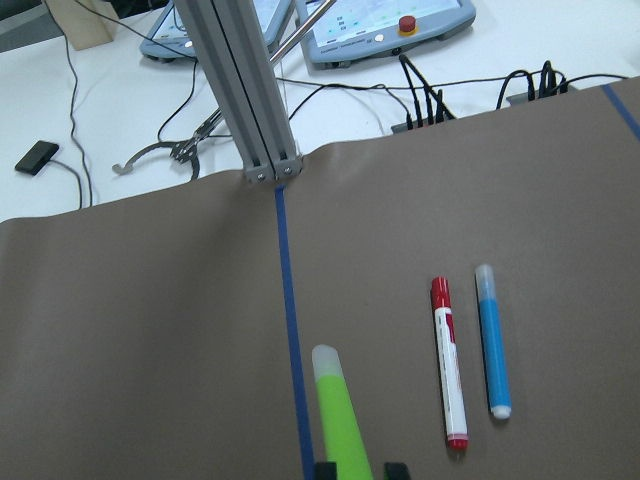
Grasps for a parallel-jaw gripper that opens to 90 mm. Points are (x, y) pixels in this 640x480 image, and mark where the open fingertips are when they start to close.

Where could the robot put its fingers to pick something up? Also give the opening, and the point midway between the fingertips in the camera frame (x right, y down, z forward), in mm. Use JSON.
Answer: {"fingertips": [[425, 357], [469, 356]], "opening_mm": 37, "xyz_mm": [110, 103, 398]}

